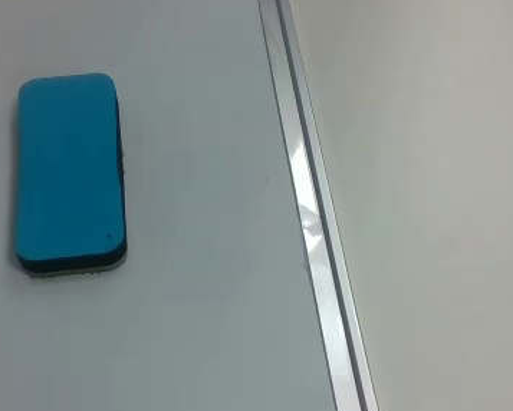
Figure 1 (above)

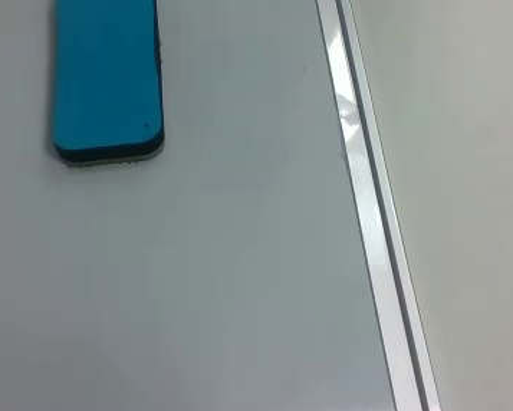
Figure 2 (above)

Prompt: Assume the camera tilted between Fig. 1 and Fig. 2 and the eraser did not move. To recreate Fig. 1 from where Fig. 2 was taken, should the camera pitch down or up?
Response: up

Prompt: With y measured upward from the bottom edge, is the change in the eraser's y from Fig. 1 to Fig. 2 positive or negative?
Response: positive

